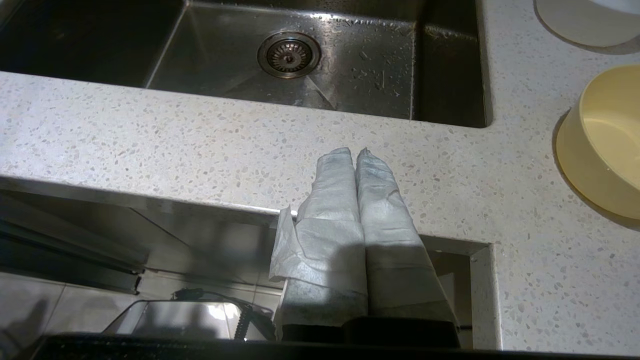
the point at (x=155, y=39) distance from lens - 0.59m
